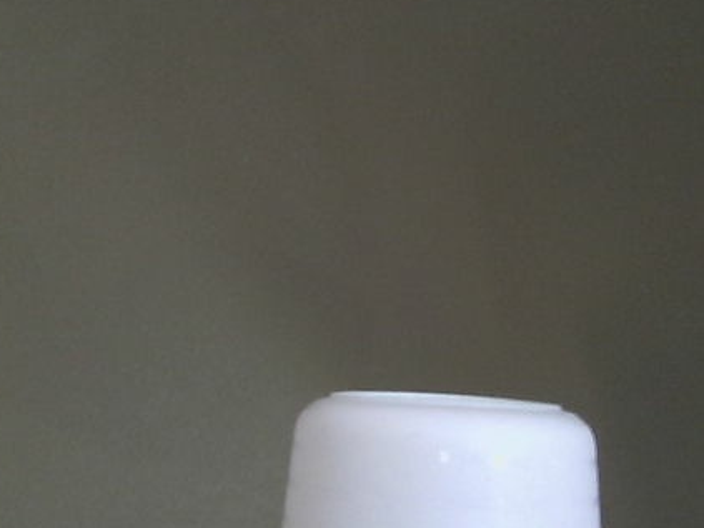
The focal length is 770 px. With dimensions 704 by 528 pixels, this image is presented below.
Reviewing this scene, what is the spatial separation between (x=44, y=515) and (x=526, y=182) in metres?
0.20

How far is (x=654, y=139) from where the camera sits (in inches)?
7.43

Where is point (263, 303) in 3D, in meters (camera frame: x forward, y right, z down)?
(0.224, -0.025, 0.012)

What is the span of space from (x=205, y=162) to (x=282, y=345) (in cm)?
5.8

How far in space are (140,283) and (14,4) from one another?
0.08m

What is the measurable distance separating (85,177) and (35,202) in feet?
0.06

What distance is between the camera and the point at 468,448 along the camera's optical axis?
0.375 feet

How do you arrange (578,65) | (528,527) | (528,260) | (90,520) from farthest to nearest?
(90,520)
(528,260)
(578,65)
(528,527)

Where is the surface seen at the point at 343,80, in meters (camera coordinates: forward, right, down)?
(0.194, -0.002, -0.045)

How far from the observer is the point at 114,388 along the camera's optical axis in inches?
9.58

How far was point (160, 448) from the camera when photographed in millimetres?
251

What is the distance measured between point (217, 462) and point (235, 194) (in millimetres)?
93

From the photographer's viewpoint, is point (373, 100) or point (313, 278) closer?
point (373, 100)

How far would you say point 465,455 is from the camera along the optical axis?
11.4 centimetres

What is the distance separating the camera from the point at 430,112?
0.19 metres

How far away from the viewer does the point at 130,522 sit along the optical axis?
0.874ft

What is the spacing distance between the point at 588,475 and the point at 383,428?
0.04 m

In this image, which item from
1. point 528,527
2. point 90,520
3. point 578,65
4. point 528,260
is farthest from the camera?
point 90,520

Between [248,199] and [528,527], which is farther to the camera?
[248,199]

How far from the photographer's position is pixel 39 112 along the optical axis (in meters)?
0.21

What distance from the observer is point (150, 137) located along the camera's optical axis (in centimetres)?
20.7

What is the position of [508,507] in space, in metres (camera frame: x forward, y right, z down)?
(0.112, 0.023, 0.036)
